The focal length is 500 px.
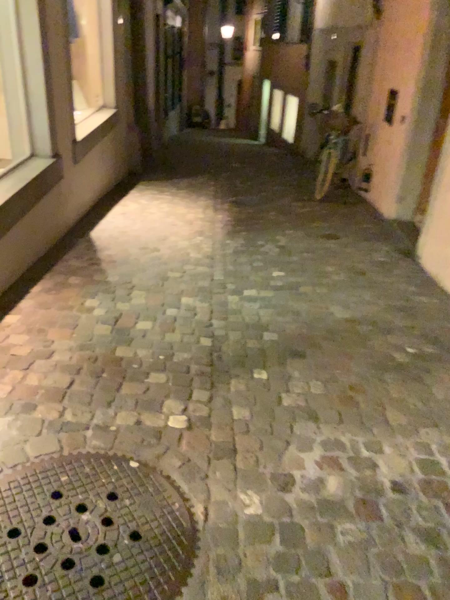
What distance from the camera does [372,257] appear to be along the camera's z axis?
423cm

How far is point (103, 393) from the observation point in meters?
2.10

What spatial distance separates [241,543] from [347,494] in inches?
16.6

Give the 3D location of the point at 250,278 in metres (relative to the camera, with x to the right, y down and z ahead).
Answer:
(0.19, -0.10, 3.59)

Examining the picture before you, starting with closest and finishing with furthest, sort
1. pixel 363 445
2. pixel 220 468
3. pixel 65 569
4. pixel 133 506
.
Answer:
pixel 65 569
pixel 133 506
pixel 220 468
pixel 363 445

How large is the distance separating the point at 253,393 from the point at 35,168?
2312 mm

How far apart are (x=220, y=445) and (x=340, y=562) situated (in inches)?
23.5

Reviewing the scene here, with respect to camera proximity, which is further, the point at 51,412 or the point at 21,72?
the point at 21,72

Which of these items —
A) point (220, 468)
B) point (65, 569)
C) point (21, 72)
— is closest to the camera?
point (65, 569)

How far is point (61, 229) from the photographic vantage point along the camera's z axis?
3.99 metres

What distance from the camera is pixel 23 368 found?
2197mm

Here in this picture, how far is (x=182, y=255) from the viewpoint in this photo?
13.0ft

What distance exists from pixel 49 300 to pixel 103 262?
2.51 feet

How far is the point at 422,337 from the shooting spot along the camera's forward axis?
2.81 meters

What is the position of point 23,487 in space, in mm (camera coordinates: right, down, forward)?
(-643, 622, 1600)

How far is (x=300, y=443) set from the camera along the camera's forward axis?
6.32 ft

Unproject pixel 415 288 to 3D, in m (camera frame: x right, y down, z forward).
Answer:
(1.36, -0.04, 3.55)

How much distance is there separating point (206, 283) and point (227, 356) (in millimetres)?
1005

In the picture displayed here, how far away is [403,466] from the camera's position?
1.83 metres

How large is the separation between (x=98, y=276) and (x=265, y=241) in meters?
1.75

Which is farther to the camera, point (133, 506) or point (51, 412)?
point (51, 412)

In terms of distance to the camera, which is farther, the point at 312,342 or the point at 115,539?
the point at 312,342

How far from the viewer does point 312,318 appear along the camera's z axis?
9.80 ft
